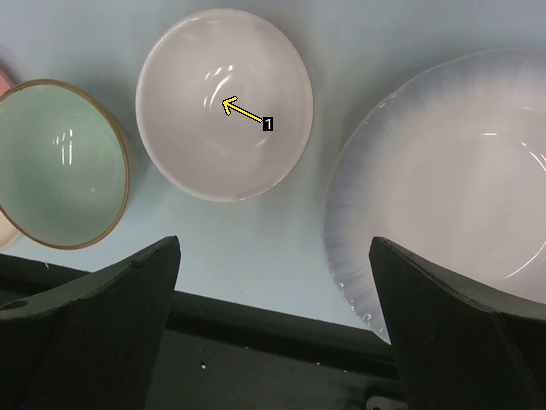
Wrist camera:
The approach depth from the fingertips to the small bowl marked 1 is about 14.8 cm.
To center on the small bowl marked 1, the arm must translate left.
